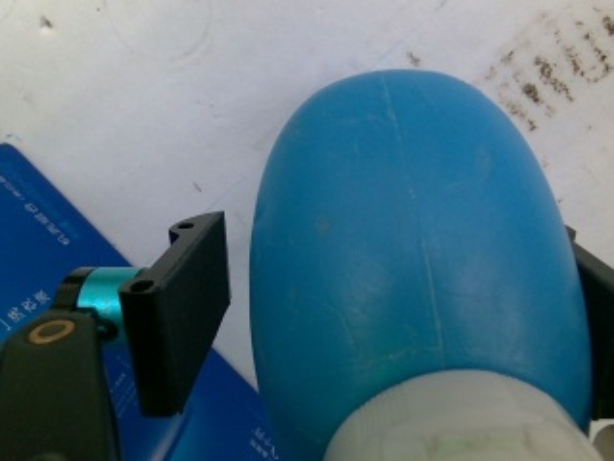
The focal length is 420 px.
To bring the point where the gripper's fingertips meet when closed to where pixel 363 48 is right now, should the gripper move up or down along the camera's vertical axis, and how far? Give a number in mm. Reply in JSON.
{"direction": "up", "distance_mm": 94}

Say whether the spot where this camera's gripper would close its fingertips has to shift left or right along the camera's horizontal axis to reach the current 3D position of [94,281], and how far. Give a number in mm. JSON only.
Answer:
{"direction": "left", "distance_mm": 58}

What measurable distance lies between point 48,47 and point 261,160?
0.113 m

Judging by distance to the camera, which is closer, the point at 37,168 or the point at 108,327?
the point at 108,327

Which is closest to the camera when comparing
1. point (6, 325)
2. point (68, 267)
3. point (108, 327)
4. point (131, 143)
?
point (108, 327)

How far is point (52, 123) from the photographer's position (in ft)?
0.704

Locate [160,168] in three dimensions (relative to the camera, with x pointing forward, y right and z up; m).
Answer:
(0.219, -0.075, 0.032)

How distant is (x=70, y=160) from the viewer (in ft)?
0.721

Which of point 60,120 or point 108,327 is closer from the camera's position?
point 108,327

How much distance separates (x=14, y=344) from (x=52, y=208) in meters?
0.170

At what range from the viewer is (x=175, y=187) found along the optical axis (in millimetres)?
221

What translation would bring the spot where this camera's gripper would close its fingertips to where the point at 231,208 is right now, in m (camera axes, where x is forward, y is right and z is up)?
(0.111, -0.055, 0.019)

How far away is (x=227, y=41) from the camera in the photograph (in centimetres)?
19.8

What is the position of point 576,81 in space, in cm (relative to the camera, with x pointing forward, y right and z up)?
(19.5, 13.1, 7.2)

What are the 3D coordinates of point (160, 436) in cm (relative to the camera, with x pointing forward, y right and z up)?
(17.7, -6.1, -8.6)

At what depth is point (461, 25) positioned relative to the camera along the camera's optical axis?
0.625 ft

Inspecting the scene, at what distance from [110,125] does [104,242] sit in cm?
6.2

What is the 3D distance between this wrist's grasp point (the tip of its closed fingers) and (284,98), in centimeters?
12.0

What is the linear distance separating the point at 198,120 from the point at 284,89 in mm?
46

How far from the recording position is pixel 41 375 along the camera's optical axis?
0.059m

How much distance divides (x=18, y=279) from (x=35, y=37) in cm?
11.7

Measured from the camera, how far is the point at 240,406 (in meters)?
0.234

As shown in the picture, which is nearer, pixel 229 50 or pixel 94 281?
pixel 94 281

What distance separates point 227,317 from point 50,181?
0.387 feet

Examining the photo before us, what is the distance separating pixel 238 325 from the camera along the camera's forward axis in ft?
0.802

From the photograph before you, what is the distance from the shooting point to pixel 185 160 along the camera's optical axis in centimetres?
21.7

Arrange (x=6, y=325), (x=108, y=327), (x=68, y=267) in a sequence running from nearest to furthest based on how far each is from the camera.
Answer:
(x=108, y=327), (x=6, y=325), (x=68, y=267)
